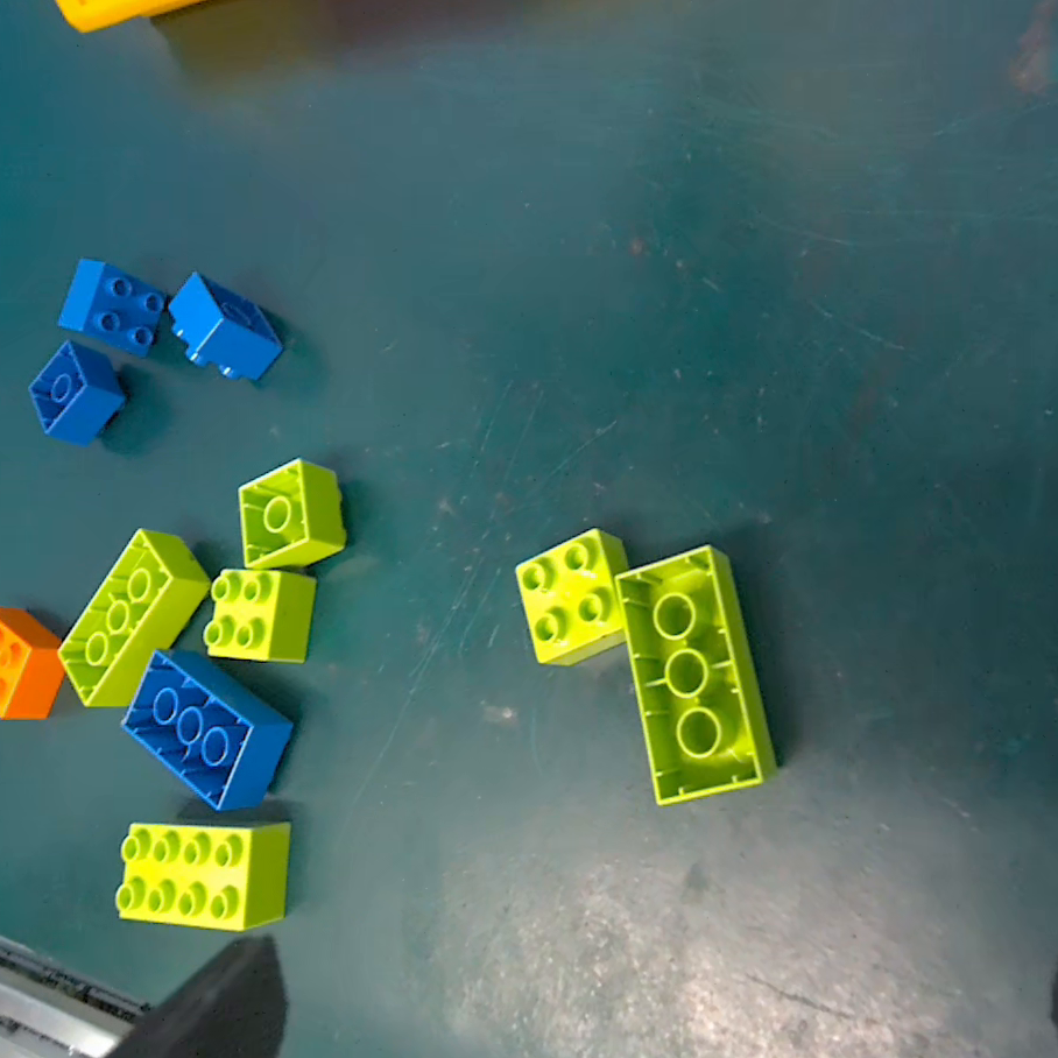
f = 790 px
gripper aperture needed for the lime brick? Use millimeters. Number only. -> 36
